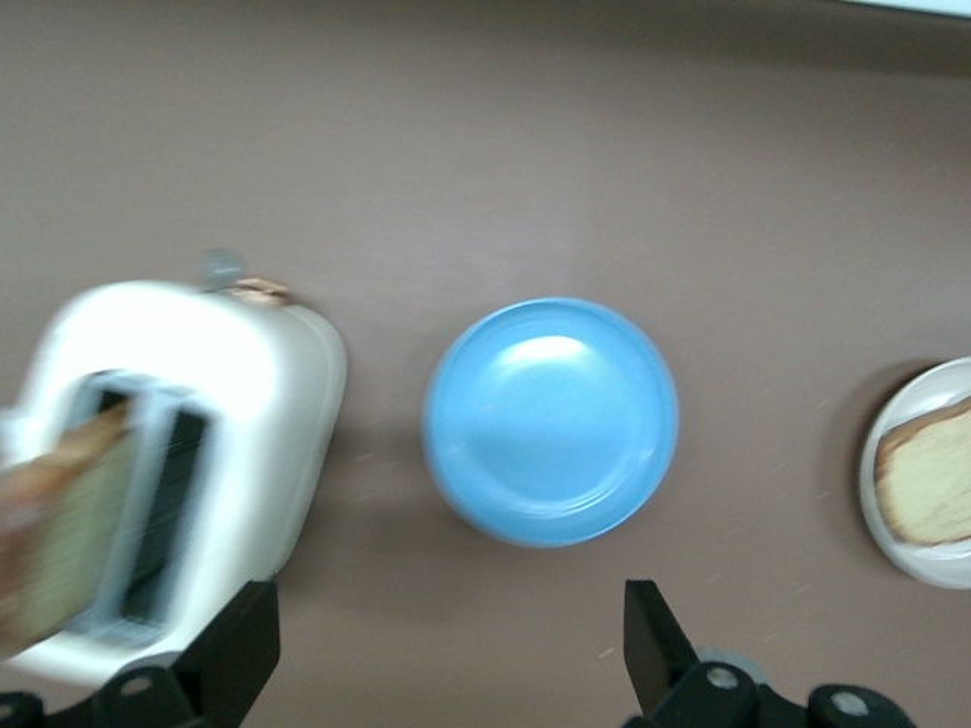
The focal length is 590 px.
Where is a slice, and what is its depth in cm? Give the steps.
Position in the image: (926, 454)
Endpoints: (923, 416), (923, 545)
Span in the image = 545 - 416 = 129 px
Physical span ~ 11.3 cm
Depth = focal length * physical span / span in the image = 590 * 11.3 / 129 = 51.7 cm
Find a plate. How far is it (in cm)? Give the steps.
Position in the image: (551, 423)
Endpoints: (550, 299), (550, 546)
Span in the image = 546 - 299 = 247 px
Physical span ~ 20.0 cm
Depth = focal length * physical span / span in the image = 590 * 20.0 / 247 = 47.8 cm
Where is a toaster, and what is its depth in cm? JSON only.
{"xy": [228, 375], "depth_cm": 31.8}
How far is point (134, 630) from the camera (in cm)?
32.9
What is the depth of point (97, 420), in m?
0.310
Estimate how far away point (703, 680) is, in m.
0.104
